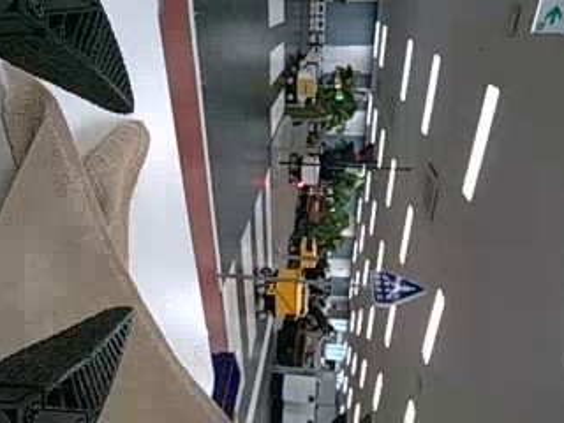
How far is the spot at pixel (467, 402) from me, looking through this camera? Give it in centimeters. About 415.1 cm.
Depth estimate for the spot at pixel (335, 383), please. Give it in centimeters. Depth: 918.2 cm.
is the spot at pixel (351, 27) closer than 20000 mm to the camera yes
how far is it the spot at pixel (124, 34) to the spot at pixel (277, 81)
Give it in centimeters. Around 715.9 cm.
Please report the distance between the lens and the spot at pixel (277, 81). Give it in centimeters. 724.1 cm from the camera.
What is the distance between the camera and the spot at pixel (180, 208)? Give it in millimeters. 658 mm or so.
